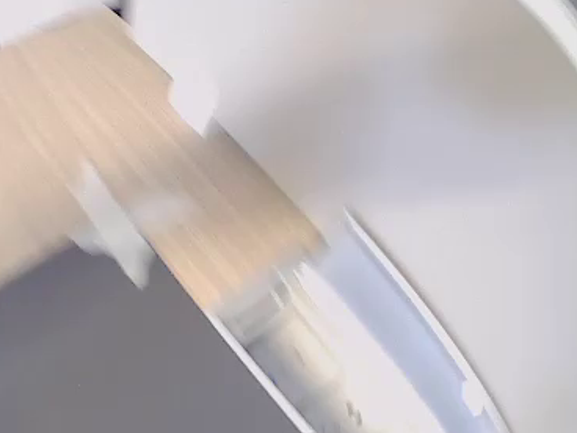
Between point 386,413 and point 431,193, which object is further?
point 386,413

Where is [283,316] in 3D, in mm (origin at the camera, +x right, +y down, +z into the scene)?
(-4, 86, 381)

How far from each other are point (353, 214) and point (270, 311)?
0.354 feet

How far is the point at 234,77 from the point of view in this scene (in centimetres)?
38.4

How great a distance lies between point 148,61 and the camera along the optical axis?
1.583ft

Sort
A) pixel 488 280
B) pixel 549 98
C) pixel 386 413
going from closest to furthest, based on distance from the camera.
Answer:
1. pixel 549 98
2. pixel 488 280
3. pixel 386 413

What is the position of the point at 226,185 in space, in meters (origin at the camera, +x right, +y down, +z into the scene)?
(-0.058, -0.029, 0.421)

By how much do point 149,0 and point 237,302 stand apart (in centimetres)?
32.9

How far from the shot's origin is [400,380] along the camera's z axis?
36.7 centimetres

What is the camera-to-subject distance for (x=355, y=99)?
29.9 centimetres

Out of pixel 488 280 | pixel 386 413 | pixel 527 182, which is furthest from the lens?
pixel 386 413

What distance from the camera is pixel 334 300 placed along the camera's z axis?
38.9 cm

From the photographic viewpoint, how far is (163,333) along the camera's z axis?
330 millimetres

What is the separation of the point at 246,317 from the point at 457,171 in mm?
209

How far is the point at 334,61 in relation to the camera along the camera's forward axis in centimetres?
29.4

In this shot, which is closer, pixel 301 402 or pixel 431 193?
pixel 431 193

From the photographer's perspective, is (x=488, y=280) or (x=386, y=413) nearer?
(x=488, y=280)

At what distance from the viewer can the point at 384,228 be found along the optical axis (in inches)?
13.41

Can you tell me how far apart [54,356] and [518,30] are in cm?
39.4

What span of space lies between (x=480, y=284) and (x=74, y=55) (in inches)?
19.72

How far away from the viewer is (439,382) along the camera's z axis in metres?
0.333

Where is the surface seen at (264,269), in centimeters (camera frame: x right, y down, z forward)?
(-2.1, 4.5, 38.7)

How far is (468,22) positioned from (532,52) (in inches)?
1.83
